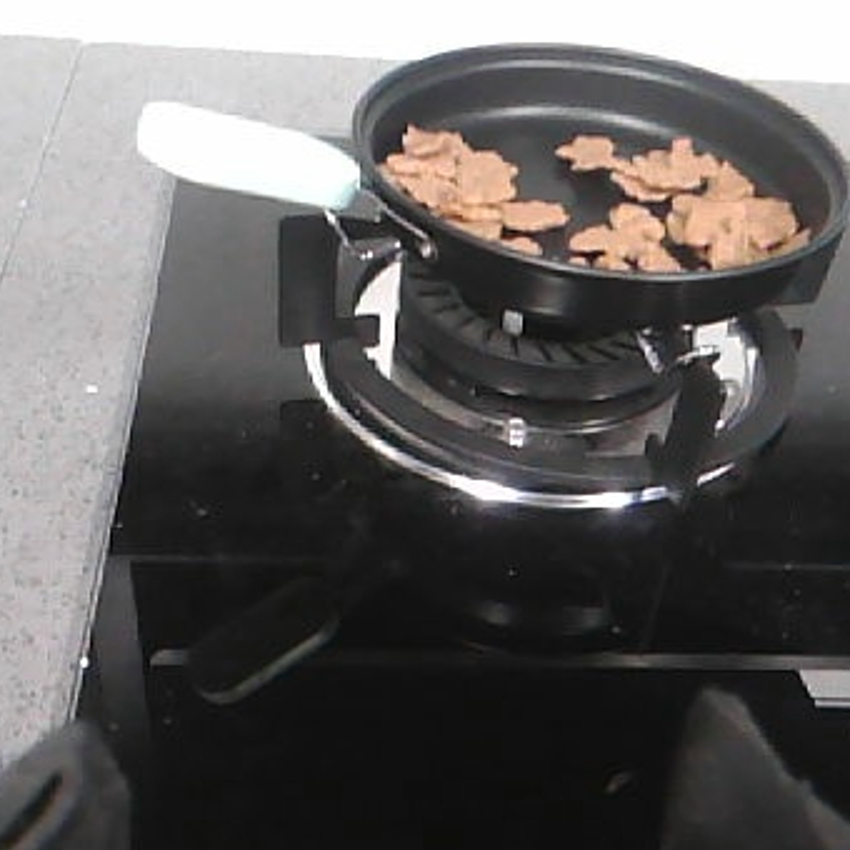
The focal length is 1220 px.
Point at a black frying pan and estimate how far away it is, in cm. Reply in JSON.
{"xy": [518, 101], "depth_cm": 46.0}
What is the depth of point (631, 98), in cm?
46.0
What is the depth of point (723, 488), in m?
0.418
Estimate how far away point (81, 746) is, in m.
0.105
